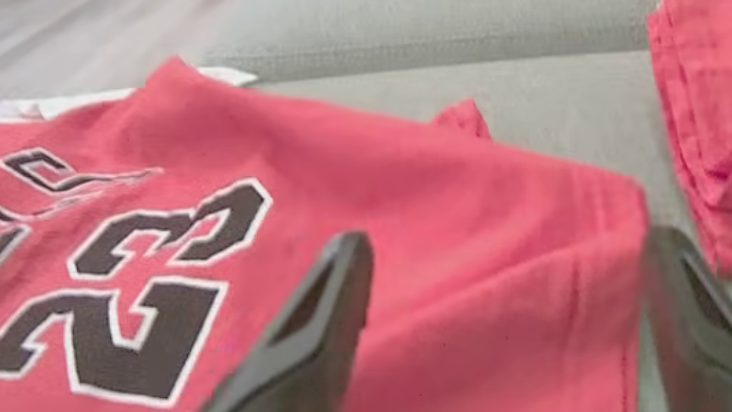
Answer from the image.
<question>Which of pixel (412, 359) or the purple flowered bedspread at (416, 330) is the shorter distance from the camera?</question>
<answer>I'd need a view that shows the purple flowered bedspread, and this one doesn't.</answer>
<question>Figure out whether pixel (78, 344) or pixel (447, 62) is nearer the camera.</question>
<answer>pixel (78, 344)</answer>
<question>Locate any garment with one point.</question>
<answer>(32, 309)</answer>
